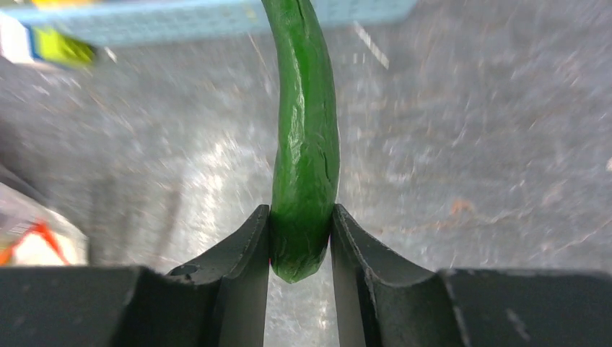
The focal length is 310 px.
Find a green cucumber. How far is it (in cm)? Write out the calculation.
Location: (307, 166)
Opposite edges: (279, 141), (338, 139)
Size in the image = sqrt((338 - 279)^2 + (141 - 139)^2) = 59 px
True size: about 2.3 cm
Depth = focal length * true size / size in the image = 310 * 2.3 / 59 = 12.1 cm
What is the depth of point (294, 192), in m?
0.120
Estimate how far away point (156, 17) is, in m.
0.202
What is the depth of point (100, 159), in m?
0.284
